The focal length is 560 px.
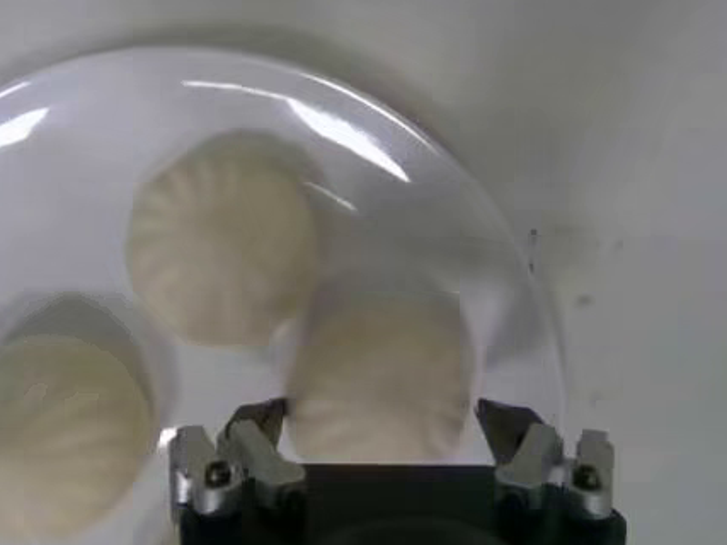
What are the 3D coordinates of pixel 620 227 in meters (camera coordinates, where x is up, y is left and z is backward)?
(0.021, -0.122, -0.265)

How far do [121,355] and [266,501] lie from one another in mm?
118

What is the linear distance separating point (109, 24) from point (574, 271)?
235 mm

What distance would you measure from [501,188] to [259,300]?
12.1 centimetres

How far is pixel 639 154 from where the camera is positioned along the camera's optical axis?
26.9 cm

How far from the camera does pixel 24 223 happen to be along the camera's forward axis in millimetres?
226

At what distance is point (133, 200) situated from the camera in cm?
23.0

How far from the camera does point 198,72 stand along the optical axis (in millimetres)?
219

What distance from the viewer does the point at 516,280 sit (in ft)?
0.794

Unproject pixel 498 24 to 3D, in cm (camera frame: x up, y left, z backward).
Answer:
(11.6, -6.3, -26.4)

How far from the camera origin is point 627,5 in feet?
0.895

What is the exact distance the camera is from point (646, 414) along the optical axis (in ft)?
0.855

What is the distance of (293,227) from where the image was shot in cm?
22.9

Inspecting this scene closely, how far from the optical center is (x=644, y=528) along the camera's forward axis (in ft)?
0.851

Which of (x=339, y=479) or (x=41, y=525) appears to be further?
(x=41, y=525)

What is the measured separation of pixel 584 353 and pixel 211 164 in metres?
0.184

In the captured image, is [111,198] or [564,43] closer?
[111,198]

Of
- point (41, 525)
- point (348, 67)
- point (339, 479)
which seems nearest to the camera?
point (339, 479)

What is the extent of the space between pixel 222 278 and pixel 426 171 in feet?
0.309

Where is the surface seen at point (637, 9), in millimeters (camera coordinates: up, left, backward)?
(128, -134, -274)

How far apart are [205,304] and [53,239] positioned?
0.070 meters

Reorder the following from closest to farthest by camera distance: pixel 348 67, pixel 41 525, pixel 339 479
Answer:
pixel 339 479 < pixel 41 525 < pixel 348 67

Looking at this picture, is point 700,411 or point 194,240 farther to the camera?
point 700,411
